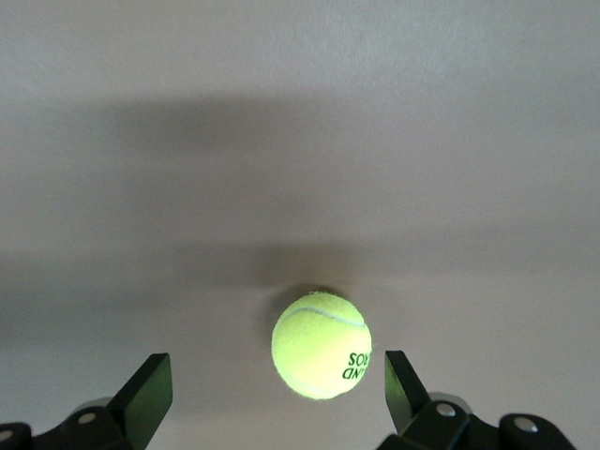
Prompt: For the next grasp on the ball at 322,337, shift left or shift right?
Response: right

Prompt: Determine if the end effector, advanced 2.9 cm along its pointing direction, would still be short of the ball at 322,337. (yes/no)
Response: yes

